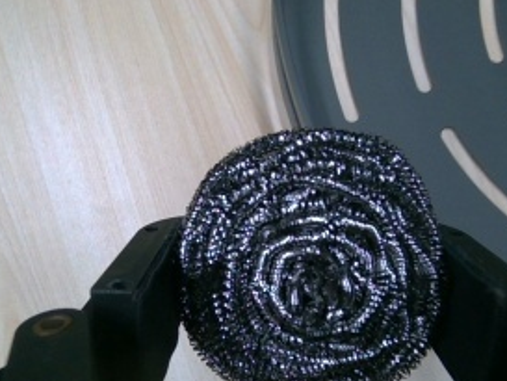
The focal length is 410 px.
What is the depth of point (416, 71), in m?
0.20
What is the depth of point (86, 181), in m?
0.20
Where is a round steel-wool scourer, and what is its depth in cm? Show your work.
Pixel: (311, 244)
Edges: (182, 270), (439, 270)
Span in the image = 439 - 182 = 257 px
Actual span ≈ 4.6 cm
Depth = focal length * actual span / span in the image = 410 * 4.6 / 257 = 7.3 cm
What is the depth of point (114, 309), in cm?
6.3
